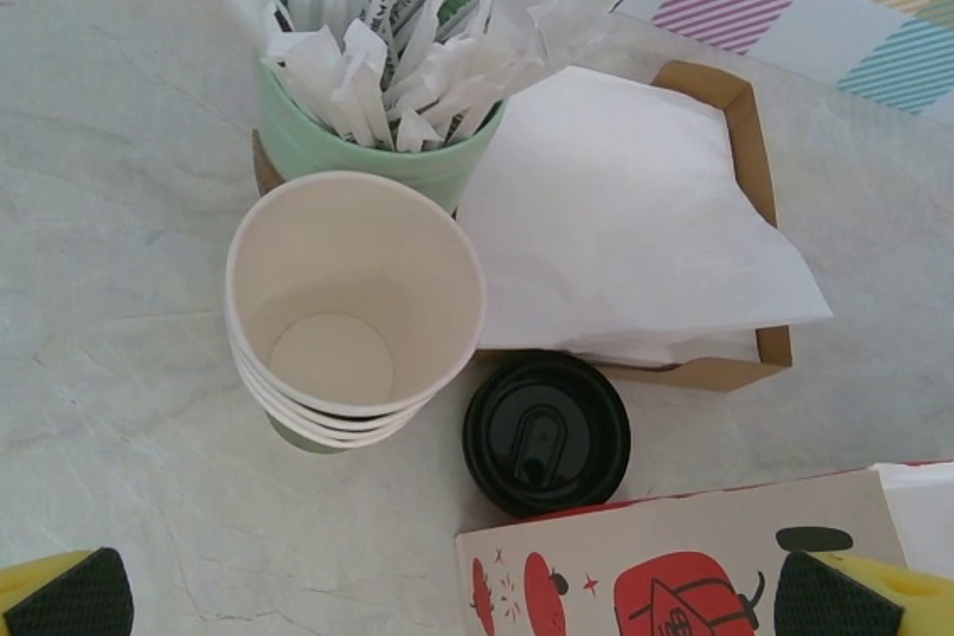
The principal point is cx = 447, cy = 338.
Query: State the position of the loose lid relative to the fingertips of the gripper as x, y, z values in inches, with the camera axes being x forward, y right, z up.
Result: 10.9, 2.1, -0.7
